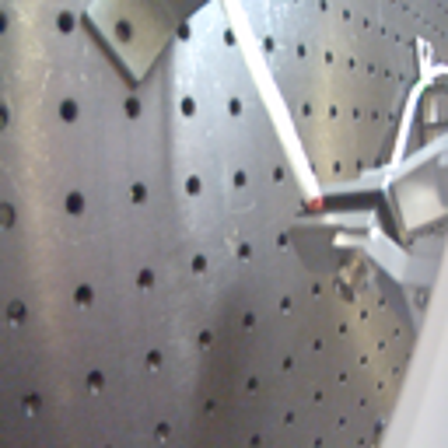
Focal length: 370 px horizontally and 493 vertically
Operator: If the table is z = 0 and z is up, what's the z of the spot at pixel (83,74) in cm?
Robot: 0.0
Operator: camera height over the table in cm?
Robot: 13.1
